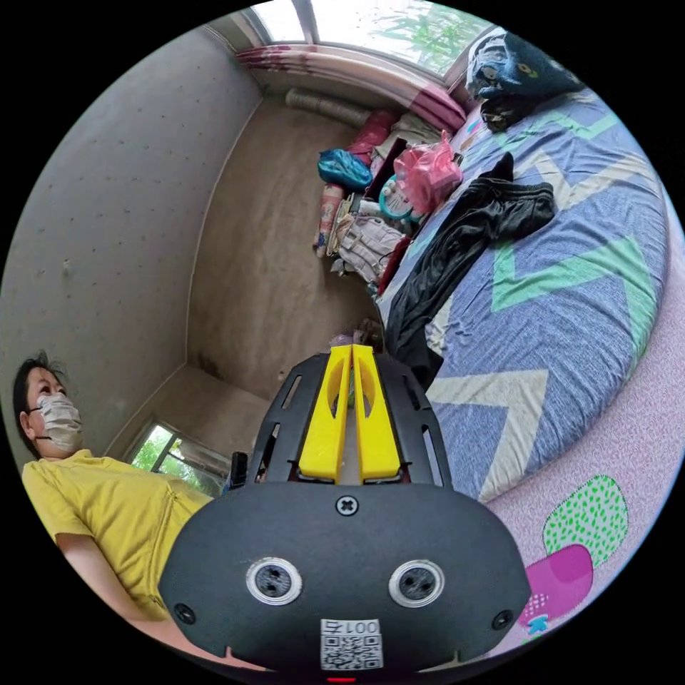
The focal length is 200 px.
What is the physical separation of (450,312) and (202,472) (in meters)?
2.773

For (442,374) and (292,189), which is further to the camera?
(292,189)

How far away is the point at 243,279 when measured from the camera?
2061 millimetres

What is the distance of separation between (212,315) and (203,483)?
2056mm

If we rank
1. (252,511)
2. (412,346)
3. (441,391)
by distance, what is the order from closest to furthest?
(252,511)
(441,391)
(412,346)

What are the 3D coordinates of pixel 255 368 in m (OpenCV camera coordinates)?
(-1.269, 0.267, 2.657)

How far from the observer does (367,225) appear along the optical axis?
1.071 m

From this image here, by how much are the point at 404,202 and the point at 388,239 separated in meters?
0.230

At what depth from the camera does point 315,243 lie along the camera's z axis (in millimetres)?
1767

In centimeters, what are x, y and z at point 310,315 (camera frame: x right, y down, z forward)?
(-40.4, -38.5, 228.2)

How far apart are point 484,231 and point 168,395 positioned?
3.416 metres

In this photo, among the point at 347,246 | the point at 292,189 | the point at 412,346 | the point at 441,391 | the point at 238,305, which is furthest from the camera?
the point at 238,305

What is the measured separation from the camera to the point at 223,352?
2527 millimetres

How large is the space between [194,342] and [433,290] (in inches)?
121.59

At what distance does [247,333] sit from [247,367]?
53.8 centimetres

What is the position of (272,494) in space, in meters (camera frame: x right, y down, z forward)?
(-0.020, 0.040, 0.046)

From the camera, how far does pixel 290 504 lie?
0.144 ft

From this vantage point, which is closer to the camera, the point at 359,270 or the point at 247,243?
the point at 359,270

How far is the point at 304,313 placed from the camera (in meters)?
2.269

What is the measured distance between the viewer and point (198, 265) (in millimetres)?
1949

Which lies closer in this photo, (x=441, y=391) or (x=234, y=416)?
(x=441, y=391)

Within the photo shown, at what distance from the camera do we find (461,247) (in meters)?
0.437

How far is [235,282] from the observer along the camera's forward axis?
2.074 metres
